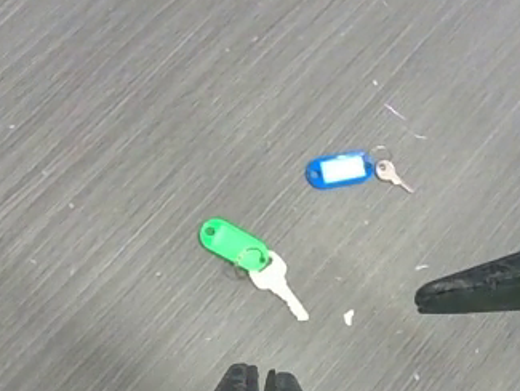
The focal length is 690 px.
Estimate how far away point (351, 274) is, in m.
0.478
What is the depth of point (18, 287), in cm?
43.3
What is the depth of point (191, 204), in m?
0.461
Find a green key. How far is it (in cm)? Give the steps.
Location: (228, 241)
Edges: (202, 226), (267, 263)
Size in the image = sqrt((267 - 202)^2 + (263 - 226)^2) = 75 px
Actual size ≈ 5.0 cm
Depth = focal length * actual size / size in the image = 690 * 5.0 / 75 = 46.0 cm
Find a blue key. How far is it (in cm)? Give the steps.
Location: (336, 170)
Edges: (306, 176), (373, 163)
Size in the image = sqrt((373 - 306)^2 + (176 - 163)^2) = 68 px
Actual size ≈ 4.9 cm
Depth = focal length * actual size / size in the image = 690 * 4.9 / 68 = 49.7 cm
